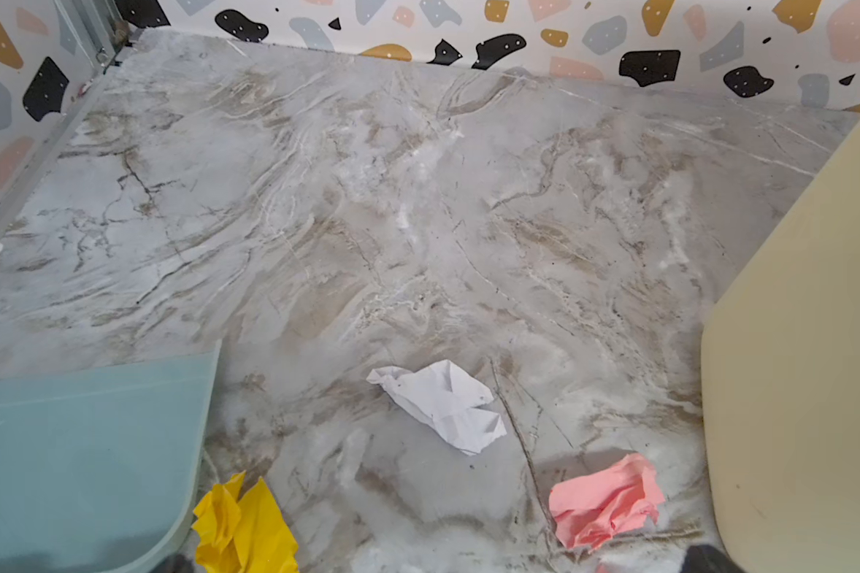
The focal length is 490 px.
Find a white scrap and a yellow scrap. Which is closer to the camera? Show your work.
White scrap: at (442, 402), depth: about 27.0 cm
Yellow scrap: at (249, 558), depth: about 23.1 cm
Comparison: 23.1 < 27.0
Closer to the camera: yellow scrap
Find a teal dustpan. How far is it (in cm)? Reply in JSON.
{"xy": [63, 486], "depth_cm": 24.7}
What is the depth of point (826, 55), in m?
0.466
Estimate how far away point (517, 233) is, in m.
0.356
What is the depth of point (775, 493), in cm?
20.9
